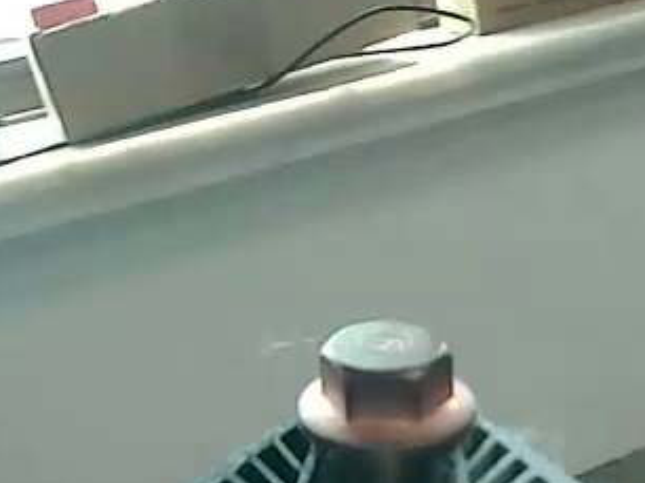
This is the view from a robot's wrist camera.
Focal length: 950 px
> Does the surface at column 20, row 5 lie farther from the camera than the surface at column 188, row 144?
Yep.
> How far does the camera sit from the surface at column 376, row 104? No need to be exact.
486 mm.
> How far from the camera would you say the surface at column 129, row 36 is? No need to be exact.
475 mm.
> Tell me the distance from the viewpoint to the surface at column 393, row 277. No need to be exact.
512 mm.
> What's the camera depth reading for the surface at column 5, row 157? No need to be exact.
470 mm.
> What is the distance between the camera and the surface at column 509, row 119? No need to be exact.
515 mm.
